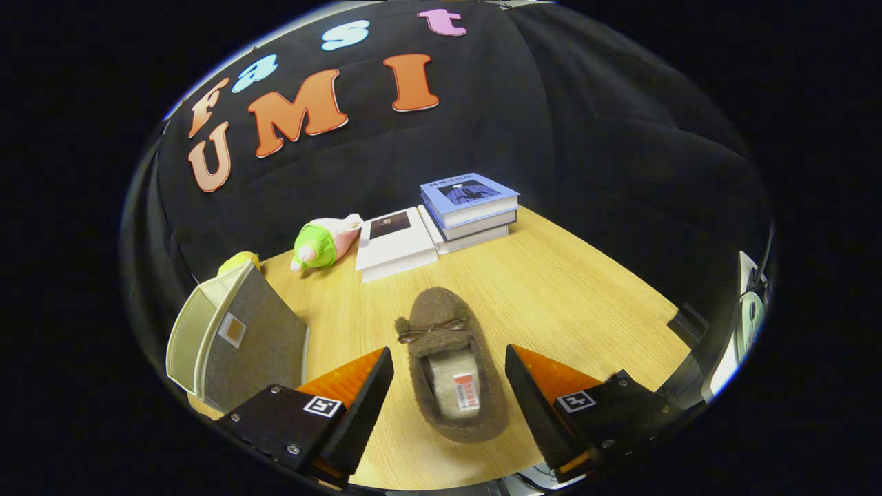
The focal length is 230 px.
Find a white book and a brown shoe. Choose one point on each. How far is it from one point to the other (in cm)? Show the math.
White book: pixel (396, 246), depth ≈ 44.8 cm
Brown shoe: pixel (457, 386), depth ≈ 16.8 cm
Gap in the image plane ≈ 19.0 cm
Depth gap = 44.8 − 16.8 = 28.0 cm
Straight-line distance = √(gap in the image plane² + depth gap²) = √(19.0² + 28.0²) = 33.8 cm
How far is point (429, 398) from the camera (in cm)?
15.7
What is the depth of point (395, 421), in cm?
18.1
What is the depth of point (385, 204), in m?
0.77
